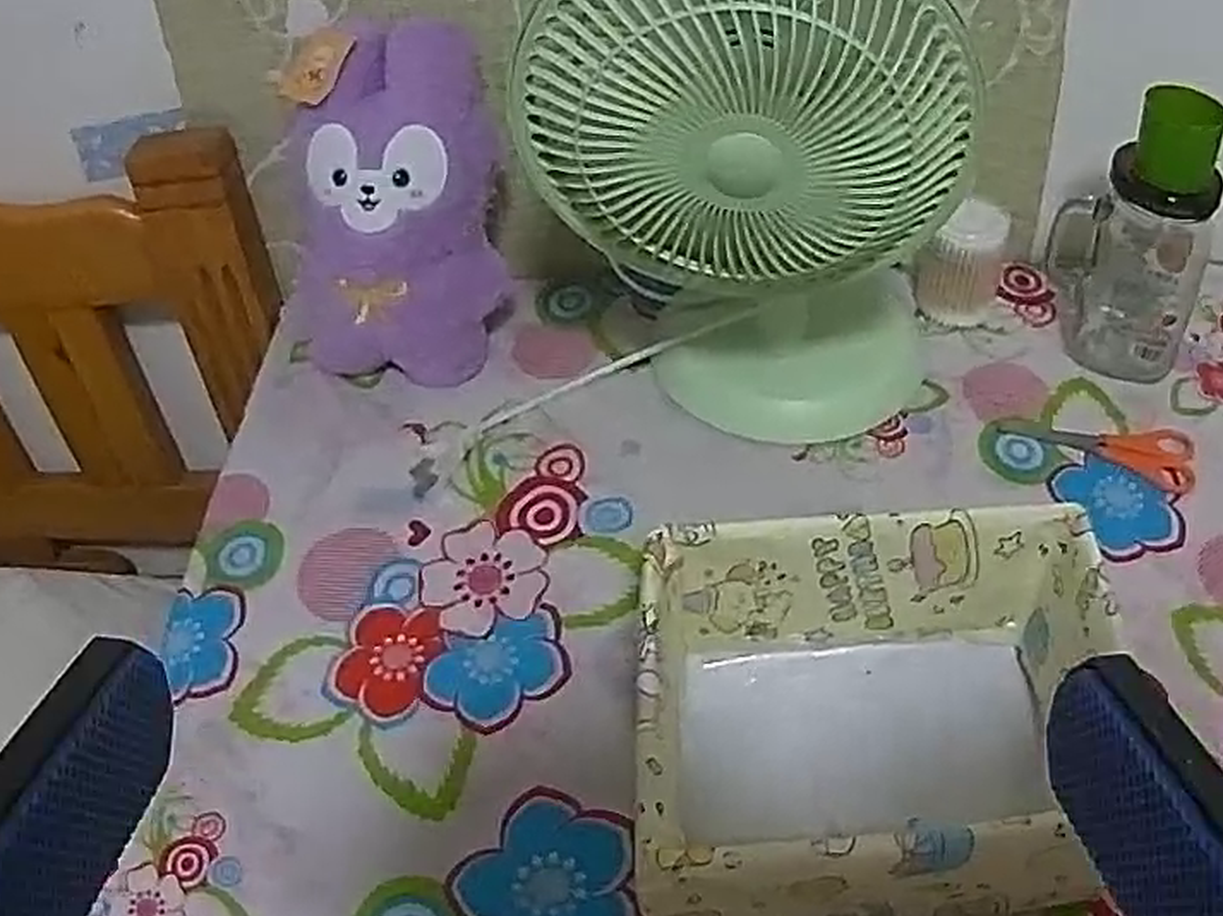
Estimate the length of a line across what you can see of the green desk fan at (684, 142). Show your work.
True span ≈ 21.3 cm
Opposite edges: (512, 104), (954, 202)
Span in the image = √((954 − 512)² + (202 − 104)²) = 453 px
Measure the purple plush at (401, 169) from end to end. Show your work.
True span ≈ 21.7 cm
Opposite edges: (401, 23), (401, 369)
Span in the image = 369 − 23 = 346 px
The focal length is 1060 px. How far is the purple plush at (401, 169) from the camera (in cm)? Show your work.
Depth = focal length × true span ÷ span in the image = 1060 × 21.7 ÷ 346 = 66.5 cm
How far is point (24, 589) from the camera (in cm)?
63.4
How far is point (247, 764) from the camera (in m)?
0.468
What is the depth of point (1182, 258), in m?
0.565
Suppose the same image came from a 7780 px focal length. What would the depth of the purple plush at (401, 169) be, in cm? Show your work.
Depth = focal length × true span ÷ span in the image = 7780 × 21.7 ÷ 346 = 487.9 cm
